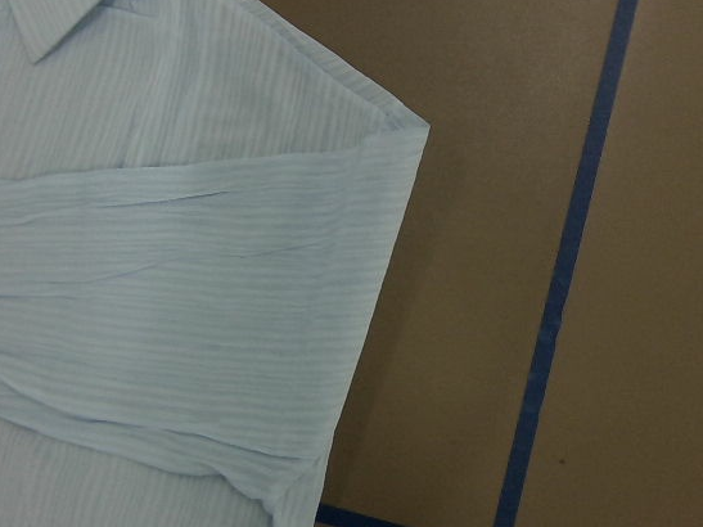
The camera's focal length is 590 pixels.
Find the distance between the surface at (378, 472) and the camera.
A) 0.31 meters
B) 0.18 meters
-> A)
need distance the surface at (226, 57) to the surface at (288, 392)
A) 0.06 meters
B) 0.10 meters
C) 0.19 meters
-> C)
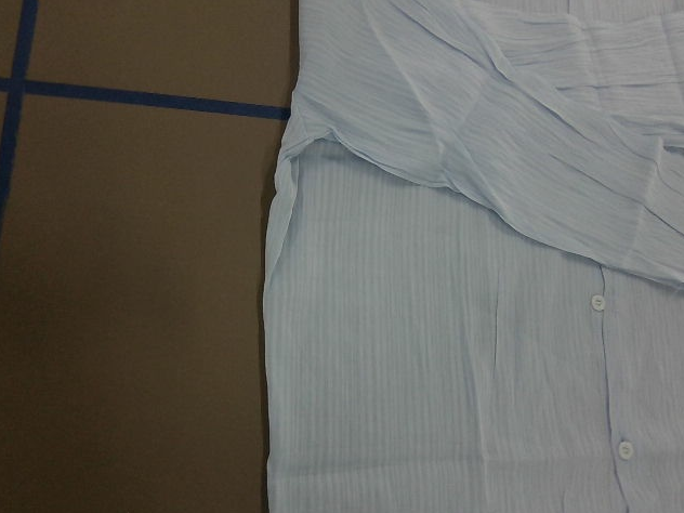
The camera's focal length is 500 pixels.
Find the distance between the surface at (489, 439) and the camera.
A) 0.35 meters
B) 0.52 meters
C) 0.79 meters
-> A)
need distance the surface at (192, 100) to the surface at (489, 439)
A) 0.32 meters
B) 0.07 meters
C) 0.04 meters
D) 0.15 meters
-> A)
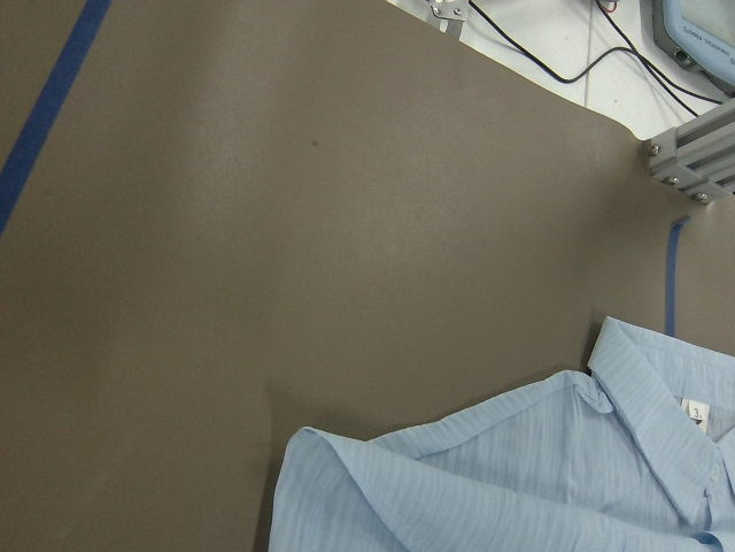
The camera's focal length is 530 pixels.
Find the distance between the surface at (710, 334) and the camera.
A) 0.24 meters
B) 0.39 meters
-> B)
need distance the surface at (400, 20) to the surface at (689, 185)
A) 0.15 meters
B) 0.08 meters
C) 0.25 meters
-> C)
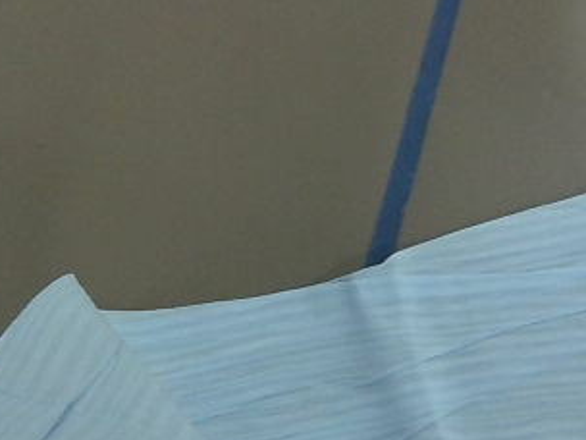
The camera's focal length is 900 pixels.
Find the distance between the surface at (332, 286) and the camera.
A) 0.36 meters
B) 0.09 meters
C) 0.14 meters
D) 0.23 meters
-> A)
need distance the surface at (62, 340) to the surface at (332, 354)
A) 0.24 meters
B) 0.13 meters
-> B)
